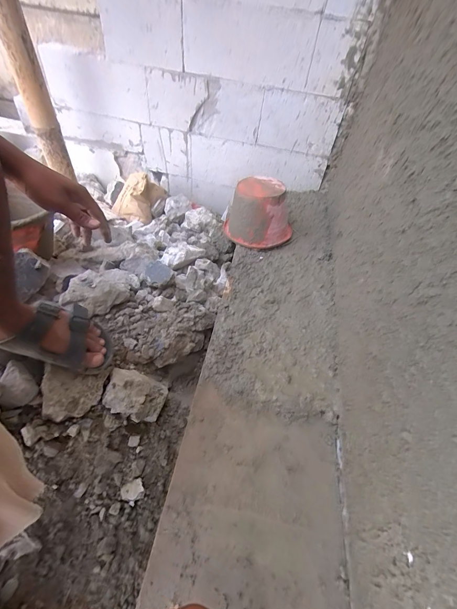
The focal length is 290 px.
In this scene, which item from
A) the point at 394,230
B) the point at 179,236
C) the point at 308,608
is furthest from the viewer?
the point at 179,236

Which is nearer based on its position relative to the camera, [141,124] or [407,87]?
[407,87]

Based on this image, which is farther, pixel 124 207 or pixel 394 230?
pixel 124 207

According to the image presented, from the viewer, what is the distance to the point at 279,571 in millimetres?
471

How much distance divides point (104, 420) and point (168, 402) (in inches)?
7.19

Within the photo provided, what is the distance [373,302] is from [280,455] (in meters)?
0.364

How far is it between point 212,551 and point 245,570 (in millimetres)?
57

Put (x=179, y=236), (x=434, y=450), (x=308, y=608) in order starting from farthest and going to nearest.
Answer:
(x=179, y=236) → (x=308, y=608) → (x=434, y=450)

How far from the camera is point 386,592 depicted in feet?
1.251

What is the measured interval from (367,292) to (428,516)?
0.417 m

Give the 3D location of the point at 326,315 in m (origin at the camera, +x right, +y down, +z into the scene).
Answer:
(0.280, 0.032, 0.839)

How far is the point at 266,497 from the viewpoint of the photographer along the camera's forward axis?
1.768 ft

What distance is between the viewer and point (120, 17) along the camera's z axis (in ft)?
3.545

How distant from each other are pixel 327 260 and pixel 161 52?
101.0cm

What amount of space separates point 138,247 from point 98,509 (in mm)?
635

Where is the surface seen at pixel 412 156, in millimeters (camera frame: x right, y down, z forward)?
(351, -283, 563)

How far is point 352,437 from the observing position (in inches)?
22.60

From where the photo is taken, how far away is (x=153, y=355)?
0.659 metres

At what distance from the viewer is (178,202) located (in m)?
1.288

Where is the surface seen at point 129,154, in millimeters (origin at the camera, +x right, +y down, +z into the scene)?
(-482, -733, 1436)

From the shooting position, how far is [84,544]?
487 millimetres

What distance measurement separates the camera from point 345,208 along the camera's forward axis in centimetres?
99.2

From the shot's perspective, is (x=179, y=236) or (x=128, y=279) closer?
(x=128, y=279)
